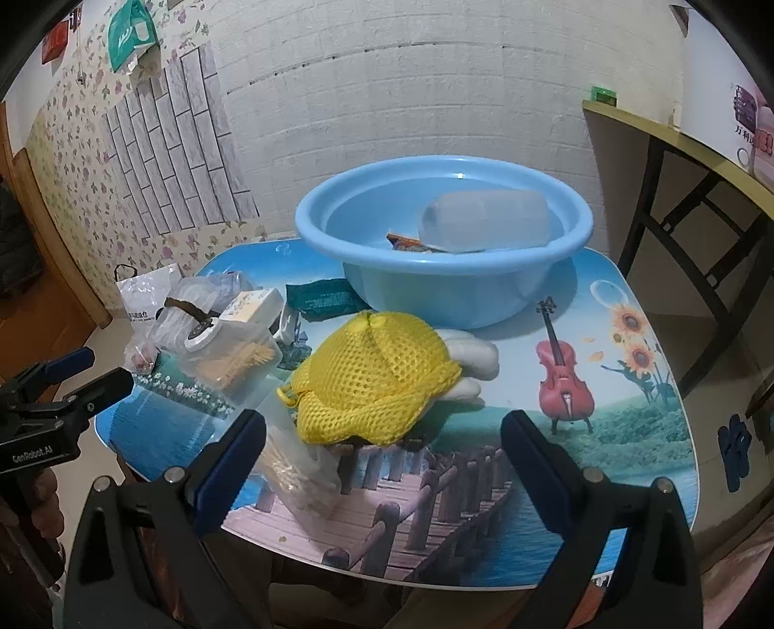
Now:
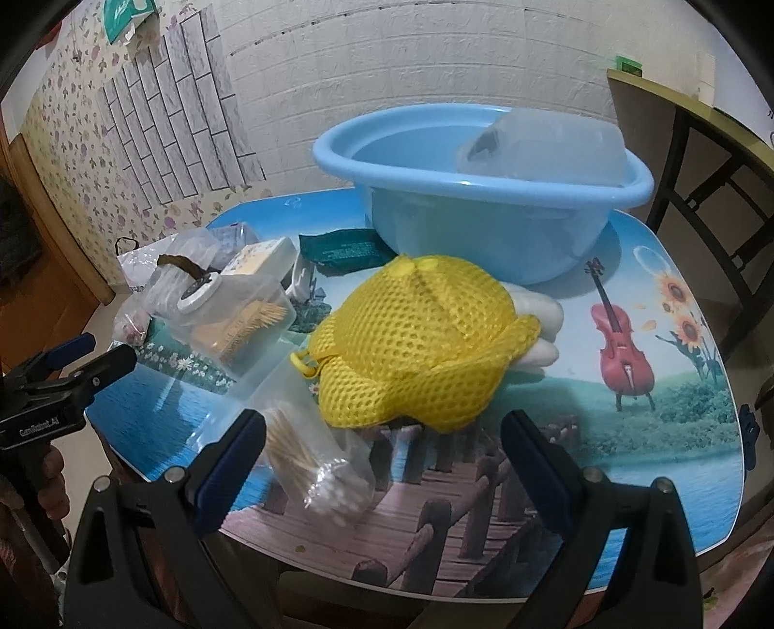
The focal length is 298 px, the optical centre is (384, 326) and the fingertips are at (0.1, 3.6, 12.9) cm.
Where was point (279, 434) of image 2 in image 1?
[268, 451]
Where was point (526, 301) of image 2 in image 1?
[461, 347]
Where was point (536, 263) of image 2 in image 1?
[486, 309]
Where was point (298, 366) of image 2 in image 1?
[282, 398]
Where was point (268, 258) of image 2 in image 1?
[260, 307]
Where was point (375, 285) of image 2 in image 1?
[338, 338]
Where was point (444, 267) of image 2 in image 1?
[390, 324]
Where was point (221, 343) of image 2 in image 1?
[223, 378]
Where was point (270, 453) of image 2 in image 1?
[262, 464]
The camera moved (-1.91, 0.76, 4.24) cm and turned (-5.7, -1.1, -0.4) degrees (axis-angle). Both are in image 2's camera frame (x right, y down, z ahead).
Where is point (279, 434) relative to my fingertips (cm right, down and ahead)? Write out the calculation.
Same point in image 1: (268, 451)
Lens distortion: too large to triangulate
Estimated depth ≈ 11.5 cm
Right of the camera ≈ -4.5 cm
Down from the camera ≈ 4.6 cm
From the fingertips = (right, down, depth) - fingertips = (-4.5, 4.6, 11.5) - (0.1, 3.6, 12.9) = (-4.6, 1.0, -1.4) cm
Between the fingers? maybe
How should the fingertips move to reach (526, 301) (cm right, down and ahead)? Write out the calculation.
Same point in image 1: (461, 347)
Lens distortion: too large to triangulate
Estimated depth ≈ 13.5 cm
Right of the camera ≈ 7.0 cm
Down from the camera ≈ -1.2 cm
From the fingertips = (right, down, depth) - fingertips = (7.0, -1.2, 13.5) - (0.1, 3.6, 12.9) = (6.9, -4.8, 0.6) cm
Between the fingers? no
